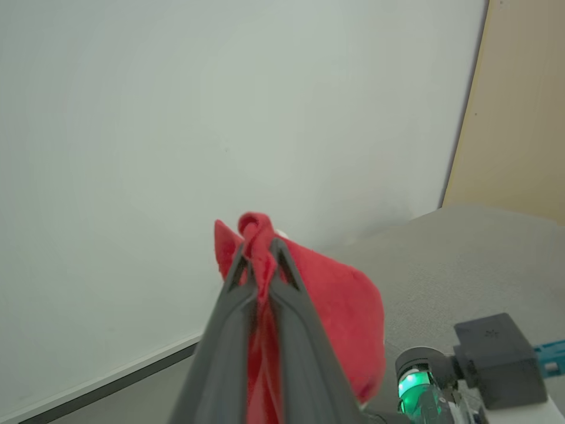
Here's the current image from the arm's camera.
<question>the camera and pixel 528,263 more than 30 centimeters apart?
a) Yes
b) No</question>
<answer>a</answer>
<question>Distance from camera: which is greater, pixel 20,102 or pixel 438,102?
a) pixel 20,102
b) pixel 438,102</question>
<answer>b</answer>
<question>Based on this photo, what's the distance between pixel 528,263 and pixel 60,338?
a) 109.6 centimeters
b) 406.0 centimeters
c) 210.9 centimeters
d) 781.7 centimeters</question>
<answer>a</answer>
